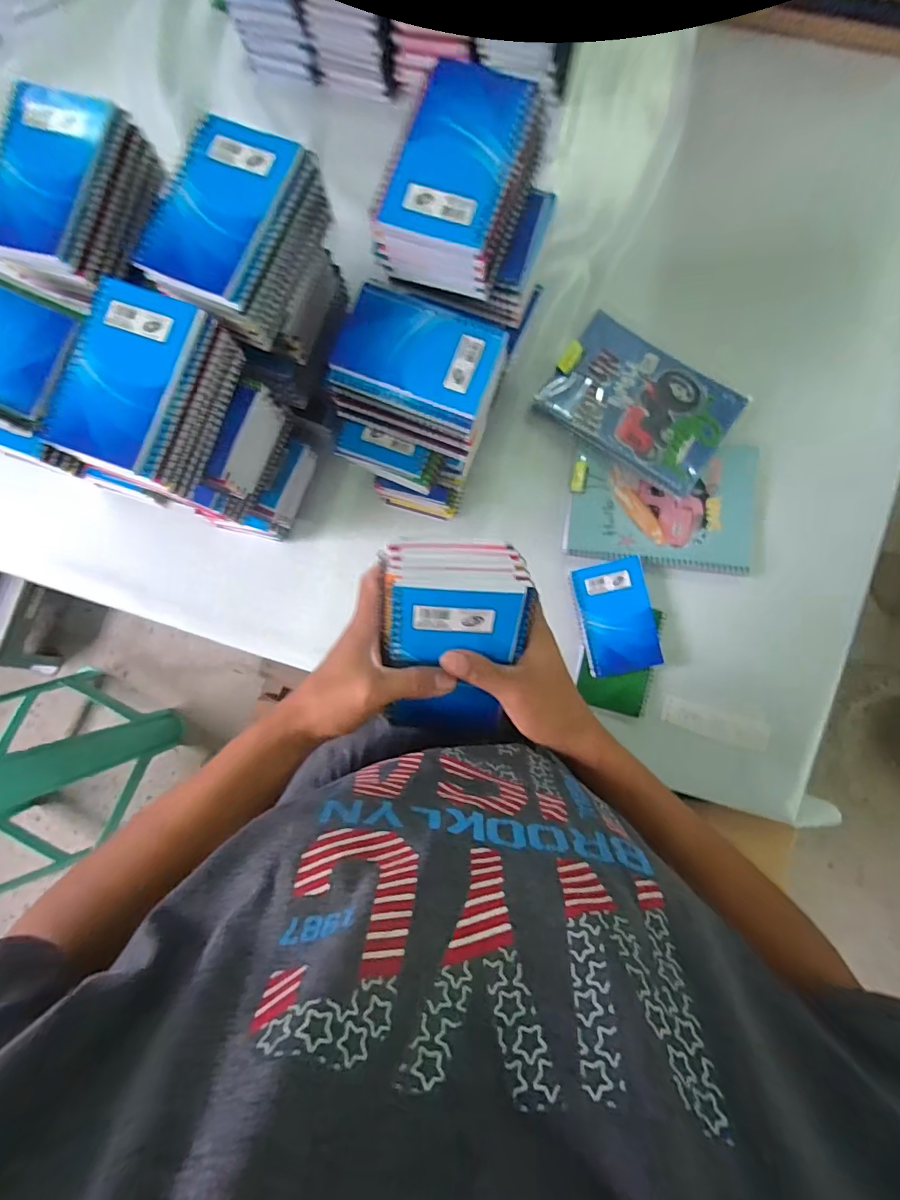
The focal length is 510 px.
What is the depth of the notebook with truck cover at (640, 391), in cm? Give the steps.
Opposite edges: (563, 354), (717, 449)
Physical size ≈ 21.6 cm
Apparent size = √((717 - 563)² + (449 - 354)²) = 181 px
Distance from the camera = focal length · physical size / apparent size = 510 · 21.6 / 181 = 60.9 cm
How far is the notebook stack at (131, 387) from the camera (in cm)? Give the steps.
Opposite edges: (178, 299), (110, 470)
Physical size ≈ 14.3 cm
Apparent size = √((178 - 110)² + (470 - 299)²) = 184 px
Distance from the camera = focal length · physical size / apparent size = 510 · 14.3 / 184 = 39.6 cm
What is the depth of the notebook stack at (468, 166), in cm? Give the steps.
Opposite edges: (500, 73), (417, 286)
Physical size ≈ 17.5 cm
Apparent size = √((500 - 417)² + (286 - 73)²) = 229 px
Distance from the camera = focal length · physical size / apparent size = 510 · 17.5 / 229 = 39.0 cm
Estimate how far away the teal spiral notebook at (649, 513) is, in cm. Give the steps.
Opposite edges: (568, 510), (759, 510)
Physical size ≈ 22.8 cm
Apparent size = 759 - 568 = 191 px
Distance from the camera = focal length · physical size / apparent size = 510 · 22.8 / 191 = 60.9 cm
